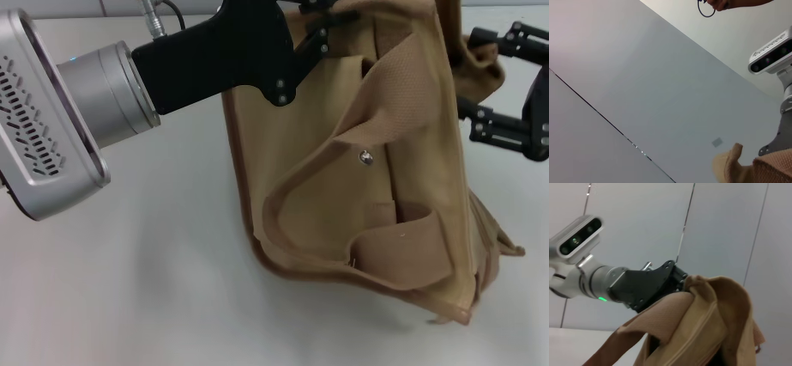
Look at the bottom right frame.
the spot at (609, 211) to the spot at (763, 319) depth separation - 244 millimetres
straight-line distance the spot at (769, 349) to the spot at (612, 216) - 668 millimetres
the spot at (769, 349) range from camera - 571 millimetres
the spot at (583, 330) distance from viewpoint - 855 millimetres
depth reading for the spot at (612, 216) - 846 millimetres
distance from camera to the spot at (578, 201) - 792 millimetres
